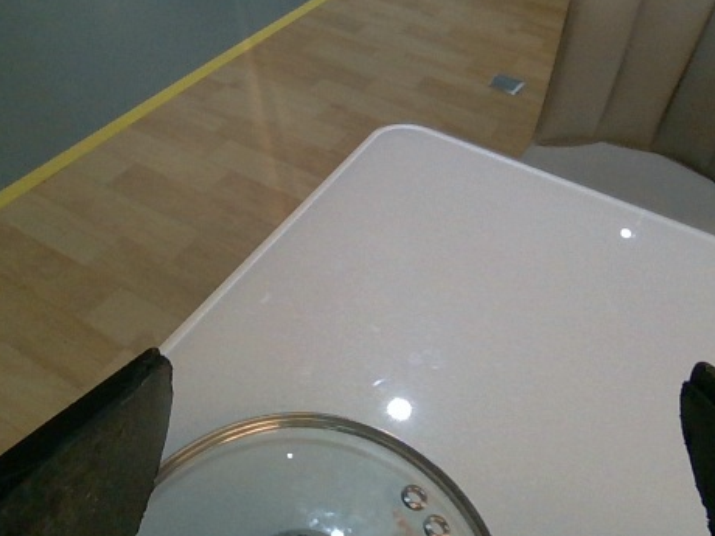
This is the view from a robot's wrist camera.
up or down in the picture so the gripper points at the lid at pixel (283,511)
Down.
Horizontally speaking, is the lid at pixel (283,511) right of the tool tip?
No.
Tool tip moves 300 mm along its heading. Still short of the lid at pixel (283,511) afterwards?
No.
